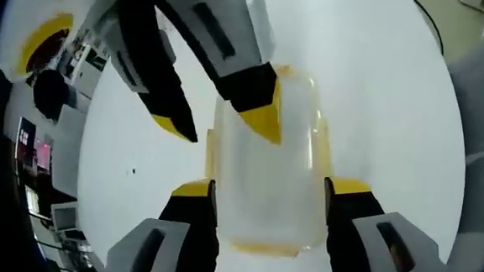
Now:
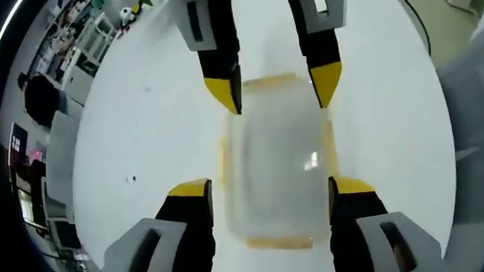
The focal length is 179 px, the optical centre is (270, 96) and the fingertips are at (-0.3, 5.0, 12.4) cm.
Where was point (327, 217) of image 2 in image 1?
[323, 218]
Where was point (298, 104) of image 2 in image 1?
[294, 100]
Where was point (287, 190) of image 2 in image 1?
[280, 190]
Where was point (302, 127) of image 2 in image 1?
[298, 125]
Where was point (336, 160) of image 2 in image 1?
[332, 160]
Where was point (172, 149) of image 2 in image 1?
[171, 143]
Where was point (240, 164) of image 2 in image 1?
[234, 162]
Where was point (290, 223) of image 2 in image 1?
[282, 225]
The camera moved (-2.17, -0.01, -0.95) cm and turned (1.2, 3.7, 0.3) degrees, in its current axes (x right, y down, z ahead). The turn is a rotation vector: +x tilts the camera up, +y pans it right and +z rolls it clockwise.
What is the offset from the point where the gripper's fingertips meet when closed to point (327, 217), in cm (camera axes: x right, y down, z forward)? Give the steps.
Match in image 1: (323, 218)
Lens distortion: too large to triangulate
Depth by eye ≈ 17.9 cm
Right of the camera ≈ 7.2 cm
Down from the camera ≈ 15.3 cm
Offset = (right, down, depth) - fingertips = (7.2, 15.3, 17.9) - (-0.3, 5.0, 12.4) = (7.5, 10.3, 5.5) cm
Would the fingertips close on that exact spot? no
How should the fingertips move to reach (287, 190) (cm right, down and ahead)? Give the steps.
Match in image 1: (280, 190)
Lens distortion: large, but it has little effect on this depth
With the camera's turn undone = (280, 190) rotated by (-1.2, -3.7, -0.3) degrees = (269, 195)
Shift in x = 269 - 287 = -18 px
Pixels from centre = 269 - 270 = -1 px
Depth = (focal length · move right - pixels from centre · move ahead) / shift = (179 · (-2.17) - (-1) · (-0.95)) / (-18) = (-388.43 - 0.95) / (-18) = -389.38 / (-18) = 21.6 cm
Right of the camera ≈ 2.4 cm
Down from the camera ≈ 12.5 cm
Offset = (right, down, depth) - fingertips = (2.4, 12.5, 21.6) - (-0.3, 5.0, 12.4) = (2.7, 7.5, 9.2) cm
Would the fingertips close on that exact spot? no
